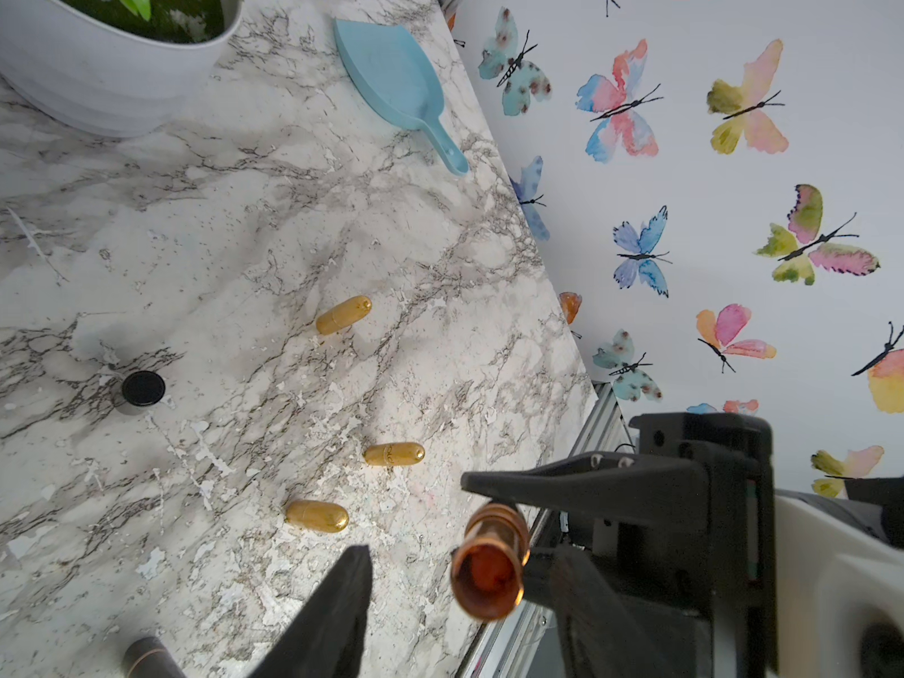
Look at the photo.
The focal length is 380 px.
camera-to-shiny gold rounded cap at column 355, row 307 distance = 0.31 m
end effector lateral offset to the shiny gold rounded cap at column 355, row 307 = left 0.08 m
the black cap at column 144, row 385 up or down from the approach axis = down
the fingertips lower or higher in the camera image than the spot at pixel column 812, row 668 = higher
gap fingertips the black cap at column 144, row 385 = 0.22 m
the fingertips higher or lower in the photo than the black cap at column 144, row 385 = lower
